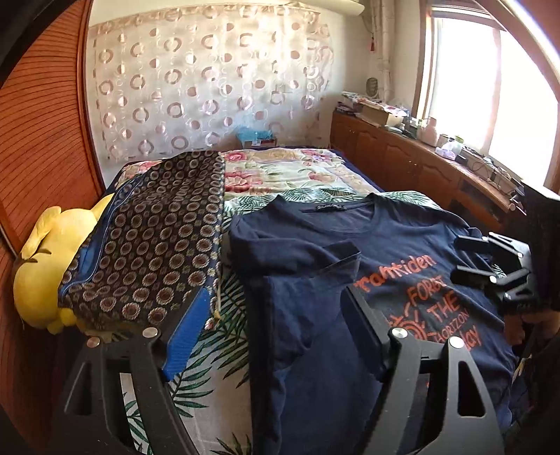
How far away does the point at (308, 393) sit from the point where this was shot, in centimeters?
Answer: 15.1
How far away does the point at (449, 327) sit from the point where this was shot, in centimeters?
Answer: 19.4
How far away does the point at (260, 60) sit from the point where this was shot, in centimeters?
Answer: 143.5
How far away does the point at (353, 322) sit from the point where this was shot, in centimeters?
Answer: 9.0
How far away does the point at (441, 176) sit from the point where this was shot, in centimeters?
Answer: 107.4
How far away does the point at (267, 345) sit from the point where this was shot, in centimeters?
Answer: 17.5
